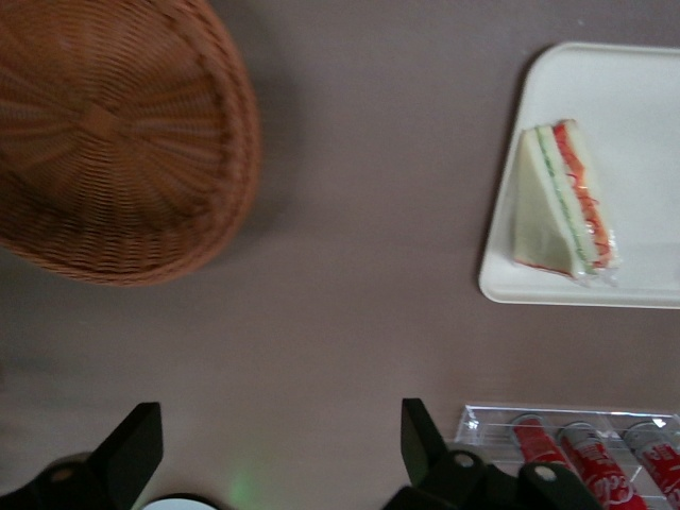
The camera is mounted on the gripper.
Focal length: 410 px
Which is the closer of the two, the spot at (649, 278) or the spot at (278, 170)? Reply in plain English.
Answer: Comparing the spot at (649, 278) and the spot at (278, 170), the smaller distance from the camera belongs to the spot at (278, 170).
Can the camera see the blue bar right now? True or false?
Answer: false
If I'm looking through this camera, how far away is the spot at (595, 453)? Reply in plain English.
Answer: In this image, the depth of the spot at (595, 453) is roughly 52.9 cm.
